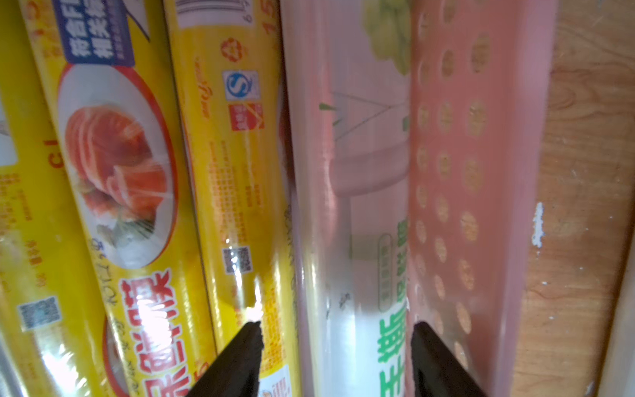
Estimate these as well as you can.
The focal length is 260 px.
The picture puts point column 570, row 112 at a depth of 13.1 cm.
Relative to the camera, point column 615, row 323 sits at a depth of 16.5 cm.
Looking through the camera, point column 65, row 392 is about 12.3 cm away.
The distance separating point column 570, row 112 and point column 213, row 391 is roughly 19.6 cm.
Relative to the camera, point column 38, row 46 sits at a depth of 8.7 cm.
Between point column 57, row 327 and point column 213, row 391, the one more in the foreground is point column 213, row 391.
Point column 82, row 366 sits 12.3 cm from the camera.
